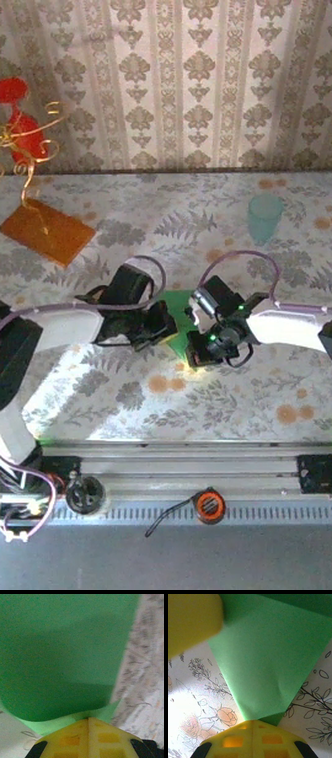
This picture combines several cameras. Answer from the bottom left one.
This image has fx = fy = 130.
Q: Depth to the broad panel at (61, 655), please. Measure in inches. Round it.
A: approx. 3 in
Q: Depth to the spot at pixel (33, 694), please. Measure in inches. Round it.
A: approx. 3 in
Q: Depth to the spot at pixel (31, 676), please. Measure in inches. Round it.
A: approx. 3 in
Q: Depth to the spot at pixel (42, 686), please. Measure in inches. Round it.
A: approx. 3 in
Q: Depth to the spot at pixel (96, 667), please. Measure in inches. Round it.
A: approx. 4 in
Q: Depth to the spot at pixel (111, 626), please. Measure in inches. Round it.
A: approx. 4 in
